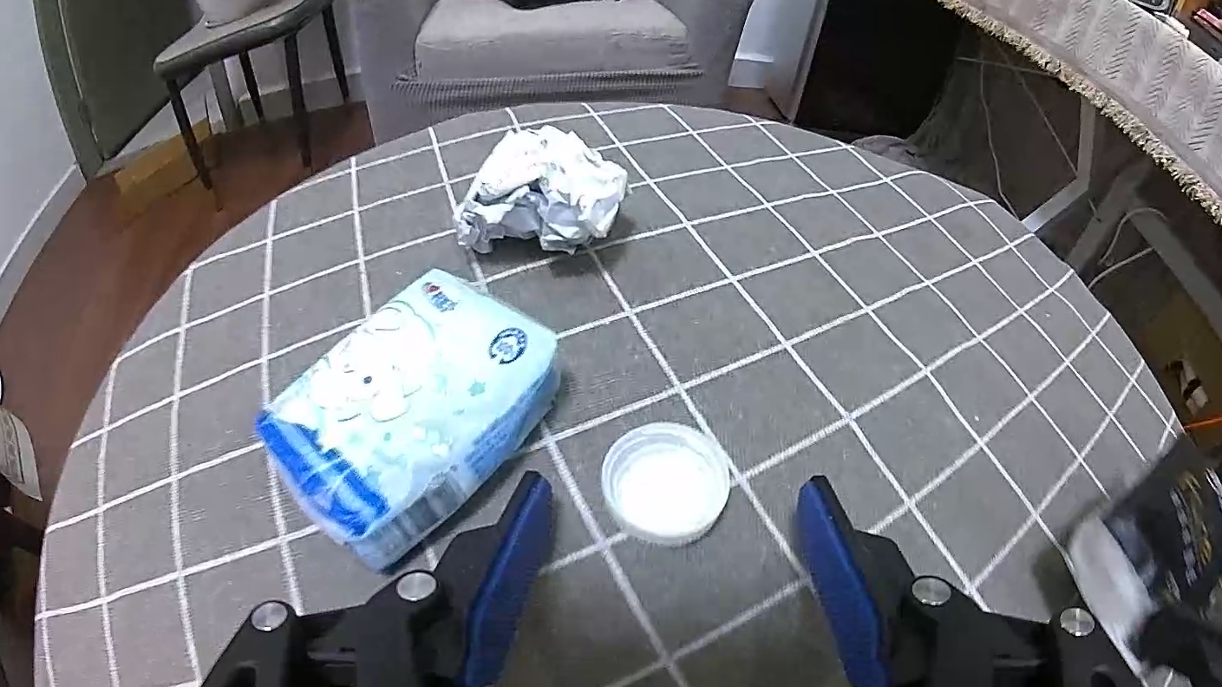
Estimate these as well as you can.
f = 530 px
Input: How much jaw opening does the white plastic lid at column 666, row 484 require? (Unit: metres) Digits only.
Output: 0.033
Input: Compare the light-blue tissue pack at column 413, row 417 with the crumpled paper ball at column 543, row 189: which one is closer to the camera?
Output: light-blue tissue pack
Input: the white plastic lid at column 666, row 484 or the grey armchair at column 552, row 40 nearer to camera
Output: white plastic lid
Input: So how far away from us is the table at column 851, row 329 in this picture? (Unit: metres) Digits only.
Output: 0.181
